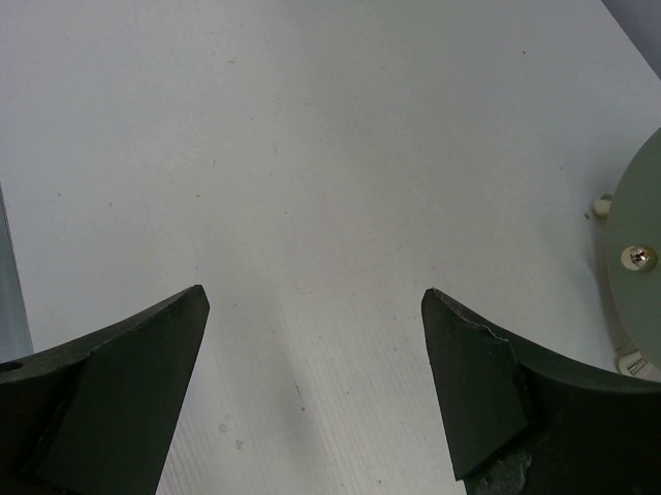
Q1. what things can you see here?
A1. a pale scuffed surface, two dark gripper fingers, and part of a rounded grey-green object with a screw in it.

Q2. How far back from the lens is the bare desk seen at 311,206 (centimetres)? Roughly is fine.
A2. It's roughly 34 cm from the lens.

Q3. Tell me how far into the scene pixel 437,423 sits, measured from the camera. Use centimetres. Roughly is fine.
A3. Somewhere near 30 cm.

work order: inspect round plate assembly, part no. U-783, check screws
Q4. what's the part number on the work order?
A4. it's U-783

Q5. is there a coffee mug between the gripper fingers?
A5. no, there's no mug between them.

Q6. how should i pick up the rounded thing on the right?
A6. grip it gently by its edge

